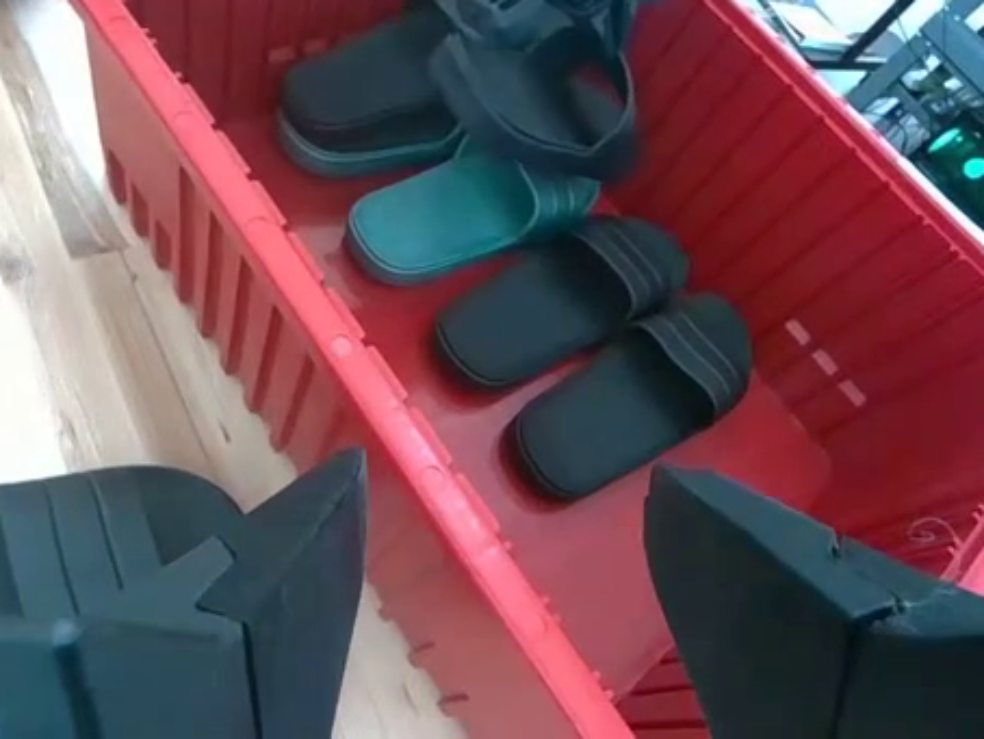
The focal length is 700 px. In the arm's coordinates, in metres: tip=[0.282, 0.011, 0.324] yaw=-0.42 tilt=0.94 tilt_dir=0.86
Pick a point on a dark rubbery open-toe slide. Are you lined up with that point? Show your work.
Dark rubbery open-toe slide: pixel (534, 92)
Where the gripper would land, going straight down: (233, 676)
Error right in the picture ≈ 0.127 m
Error up in the picture ≈ 0.346 m
Picture right, in the arm's axes = (cos(yaw), sin(yaw)) = (cos(-0.42), sin(-0.42)) = (0.913, -0.408)
Picture up, in the arm's axes = (-sin(yaw), cos(yaw)) = (0.408, 0.913)
Move = error right * picture right + error up * picture up = 0.127 * (0.913, -0.408) + 0.346 * (0.408, 0.913) = (0.257, 0.264) m
Target = tip + move = (0.282, 0.011) + (0.257, 0.264) = (0.539, 0.275) m
Length of the move = sqrt(0.257^2 + 0.264^2) = 0.368 m
Lined up (within 0.02 m)? 0.368 >= 0.02, so no
